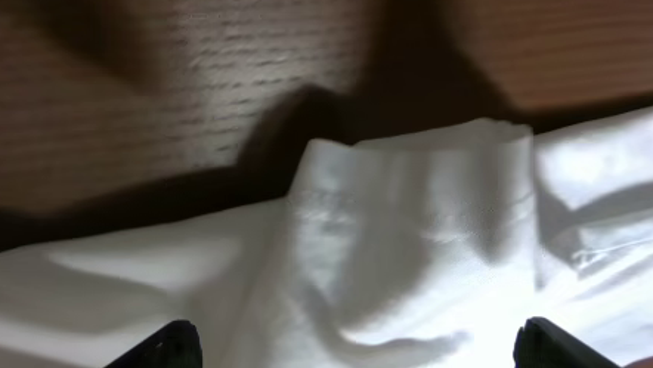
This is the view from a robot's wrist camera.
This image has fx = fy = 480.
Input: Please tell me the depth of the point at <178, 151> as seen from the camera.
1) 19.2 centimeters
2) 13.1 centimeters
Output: 2) 13.1 centimeters
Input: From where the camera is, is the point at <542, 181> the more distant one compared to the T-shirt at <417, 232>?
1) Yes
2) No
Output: 1) Yes
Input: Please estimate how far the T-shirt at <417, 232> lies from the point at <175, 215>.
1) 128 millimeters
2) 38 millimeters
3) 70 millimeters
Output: 3) 70 millimeters
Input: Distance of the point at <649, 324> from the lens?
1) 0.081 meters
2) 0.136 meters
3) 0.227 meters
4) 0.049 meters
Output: 3) 0.227 meters
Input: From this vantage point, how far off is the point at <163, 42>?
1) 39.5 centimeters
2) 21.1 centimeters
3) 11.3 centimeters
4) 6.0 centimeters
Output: 3) 11.3 centimeters
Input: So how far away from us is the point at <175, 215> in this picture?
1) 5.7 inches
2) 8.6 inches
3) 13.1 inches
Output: 1) 5.7 inches
